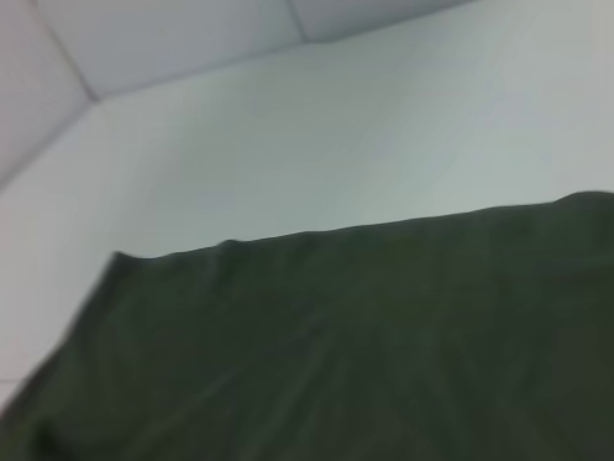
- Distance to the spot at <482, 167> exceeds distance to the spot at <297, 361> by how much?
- by 3.9 in
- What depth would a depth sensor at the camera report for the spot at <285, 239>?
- Somewhere near 24.2 in.
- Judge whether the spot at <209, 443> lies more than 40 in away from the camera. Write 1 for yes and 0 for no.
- 0
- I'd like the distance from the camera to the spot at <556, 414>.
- I'd estimate 14.3 in.
